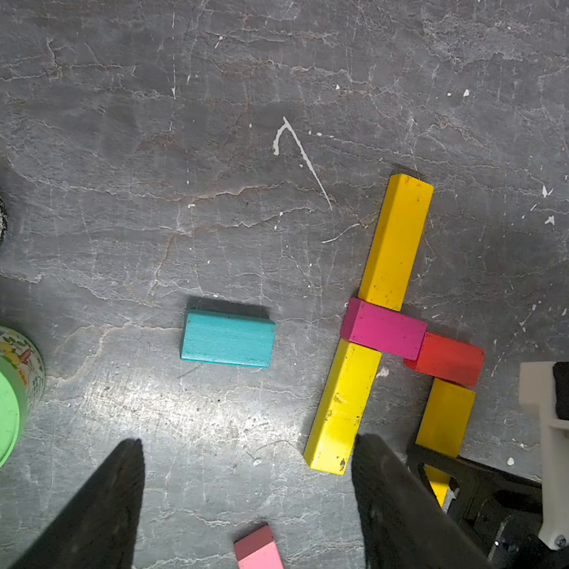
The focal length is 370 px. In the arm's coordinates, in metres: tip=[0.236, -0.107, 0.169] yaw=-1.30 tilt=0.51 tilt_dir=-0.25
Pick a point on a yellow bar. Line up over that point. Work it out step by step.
Yellow bar: pixel (449, 407)
Spot straight below the gripper: (189, 332)
Gap right in the picture ≈ 0.200 m
Gap up in the picture ≈ -0.067 m
Picture right, in the arm's axes = (cos(yaw), sin(yaw)) = (cos(-1.30), sin(-1.30)) = (0.267, -0.964)
Picture up, in the arm's axes = (-sin(yaw), cos(yaw)) = (0.964, 0.267)
Move = gap right * picture right + gap up * picture up = 0.200 * (0.267, -0.964) + (-0.067) * (0.964, 0.267) = (-0.011, -0.211) m
Goal = tip + move = (0.236, -0.107) + (-0.011, -0.211) = (0.225, -0.318) m
Distance to move = sqrt((-0.011)^2 + (-0.211)^2) = 0.211 m
Lined up before moving (within 0.02 m)? 0.211 >= 0.02, so no
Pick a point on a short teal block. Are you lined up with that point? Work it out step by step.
Short teal block: pixel (223, 338)
Spot straight below the gripper: (189, 332)
Gap right in the picture ≈ 0.021 m
Gap up in the picture ≈ -0.005 m
Picture right, in the arm's axes = (cos(yaw), sin(yaw)) = (cos(-1.30), sin(-1.30)) = (0.267, -0.964)
Picture up, in the arm's axes = (-sin(yaw), cos(yaw)) = (0.964, 0.267)
Move = gap right * picture right + gap up * picture up = 0.021 * (0.267, -0.964) + (-0.005) * (0.964, 0.267) = (0.001, -0.022) m
Goal = tip + move = (0.236, -0.107) + (0.001, -0.022) = (0.237, -0.129) m
Distance to move = sqrt(0.001^2 + (-0.022)^2) = 0.022 m
Lined up (within 0.02 m)? 0.022 >= 0.02, so no
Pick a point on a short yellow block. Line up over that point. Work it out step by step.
Short yellow block: pixel (354, 368)
Spot straight below the gripper: (189, 332)
Gap right in the picture ≈ 0.118 m
Gap up in the picture ≈ -0.032 m
Picture right, in the arm's axes = (cos(yaw), sin(yaw)) = (cos(-1.30), sin(-1.30)) = (0.267, -0.964)
Picture up, in the arm's axes = (-sin(yaw), cos(yaw)) = (0.964, 0.267)
Move = gap right * picture right + gap up * picture up = 0.118 * (0.267, -0.964) + (-0.032) * (0.964, 0.267) = (0.001, -0.122) m
Goal = tip + move = (0.236, -0.107) + (0.001, -0.122) = (0.237, -0.229) m
Distance to move = sqrt(0.001^2 + (-0.122)^2) = 0.122 m
Lined up before moving (within 0.02 m)? 0.122 >= 0.02, so no
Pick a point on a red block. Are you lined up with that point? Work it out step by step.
Red block: pixel (449, 359)
Spot straight below the gripper: (189, 332)
Gap right in the picture ≈ 0.199 m
Gap up in the picture ≈ -0.031 m
Picture right, in the arm's axes = (cos(yaw), sin(yaw)) = (cos(-1.30), sin(-1.30)) = (0.267, -0.964)
Picture up, in the arm's axes = (-sin(yaw), cos(yaw)) = (0.964, 0.267)
Move = gap right * picture right + gap up * picture up = 0.199 * (0.267, -0.964) + (-0.031) * (0.964, 0.267) = (0.023, -0.200) m
Goal = tip + move = (0.236, -0.107) + (0.023, -0.200) = (0.259, -0.307) m
Distance to move = sqrt(0.023^2 + (-0.200)^2) = 0.201 m
Lined up (within 0.02 m)? 0.201 >= 0.02, so no
